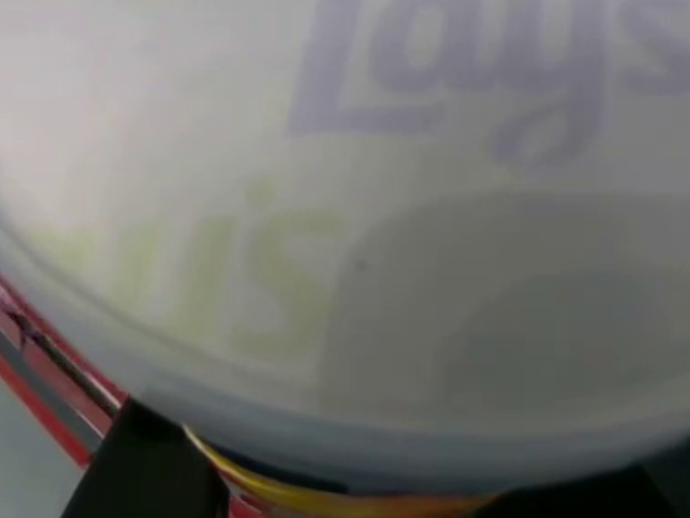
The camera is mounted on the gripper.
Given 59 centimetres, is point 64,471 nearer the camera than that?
no
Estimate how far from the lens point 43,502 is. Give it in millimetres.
1072 millimetres from the camera.
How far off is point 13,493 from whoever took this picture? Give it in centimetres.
It's roughly 108.3 centimetres from the lens.
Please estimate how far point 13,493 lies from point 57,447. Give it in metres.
Around 0.113 metres.
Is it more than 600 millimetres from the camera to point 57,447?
yes
